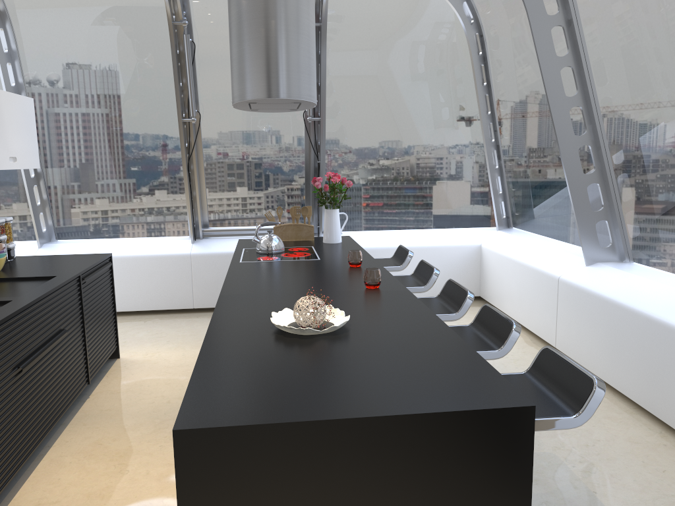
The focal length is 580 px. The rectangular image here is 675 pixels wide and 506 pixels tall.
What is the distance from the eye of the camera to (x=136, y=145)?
594 centimetres

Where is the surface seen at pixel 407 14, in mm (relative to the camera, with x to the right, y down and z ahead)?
(671, -2300, 5641)

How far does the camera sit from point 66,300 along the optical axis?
11.6 ft

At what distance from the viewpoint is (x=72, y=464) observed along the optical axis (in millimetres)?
3059

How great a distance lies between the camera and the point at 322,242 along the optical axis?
500 centimetres

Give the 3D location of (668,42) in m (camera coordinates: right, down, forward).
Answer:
(1.89, -1.20, 3.34)

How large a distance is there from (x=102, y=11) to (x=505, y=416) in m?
5.24

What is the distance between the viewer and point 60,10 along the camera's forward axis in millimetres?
5280

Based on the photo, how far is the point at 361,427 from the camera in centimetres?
161

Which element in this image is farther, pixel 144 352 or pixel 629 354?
pixel 144 352

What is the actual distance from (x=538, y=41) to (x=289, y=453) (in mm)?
3693

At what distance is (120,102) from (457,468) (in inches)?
205

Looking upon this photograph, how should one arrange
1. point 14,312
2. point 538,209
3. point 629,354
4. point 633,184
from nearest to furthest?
1. point 14,312
2. point 629,354
3. point 633,184
4. point 538,209

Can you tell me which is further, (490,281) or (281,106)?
(490,281)

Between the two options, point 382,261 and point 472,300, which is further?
point 382,261

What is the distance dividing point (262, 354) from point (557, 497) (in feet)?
5.24

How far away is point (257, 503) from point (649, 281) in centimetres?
326

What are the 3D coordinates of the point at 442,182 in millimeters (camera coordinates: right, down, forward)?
(1169, -780, 6498)

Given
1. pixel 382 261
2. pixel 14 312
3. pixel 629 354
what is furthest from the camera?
pixel 382 261

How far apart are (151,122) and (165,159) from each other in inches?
15.5

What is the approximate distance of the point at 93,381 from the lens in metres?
4.22

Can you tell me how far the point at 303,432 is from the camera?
1.59 meters

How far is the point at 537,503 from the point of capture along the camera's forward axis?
2647 millimetres
